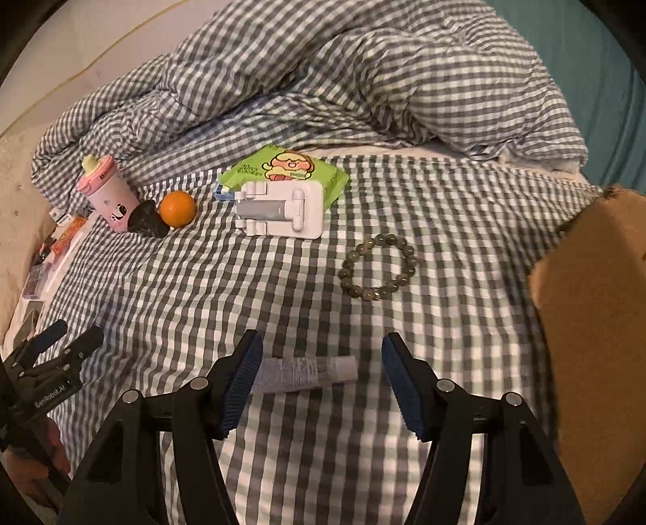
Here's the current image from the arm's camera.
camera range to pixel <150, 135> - 317 mm
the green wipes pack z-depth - 289 mm
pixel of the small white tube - <303, 374>
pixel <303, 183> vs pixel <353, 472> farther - pixel <303, 183>
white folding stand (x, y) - <283, 210>
